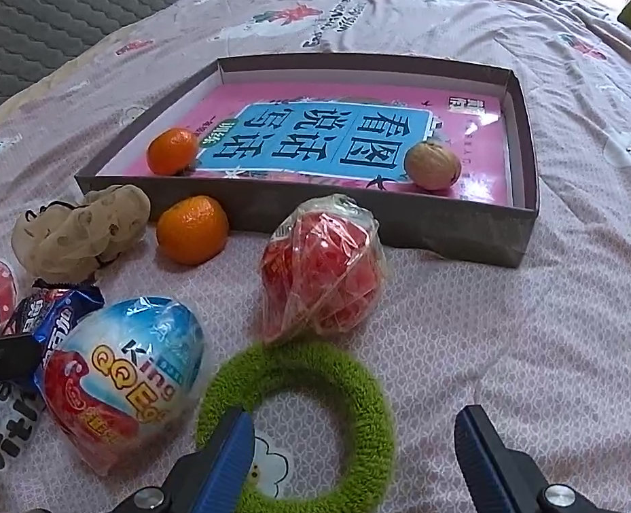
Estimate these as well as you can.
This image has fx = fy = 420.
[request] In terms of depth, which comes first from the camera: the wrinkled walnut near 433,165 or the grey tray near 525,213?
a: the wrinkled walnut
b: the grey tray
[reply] b
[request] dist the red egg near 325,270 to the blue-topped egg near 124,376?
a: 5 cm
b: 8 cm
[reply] b
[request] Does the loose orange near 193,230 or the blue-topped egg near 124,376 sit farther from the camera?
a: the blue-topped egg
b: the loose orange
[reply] b
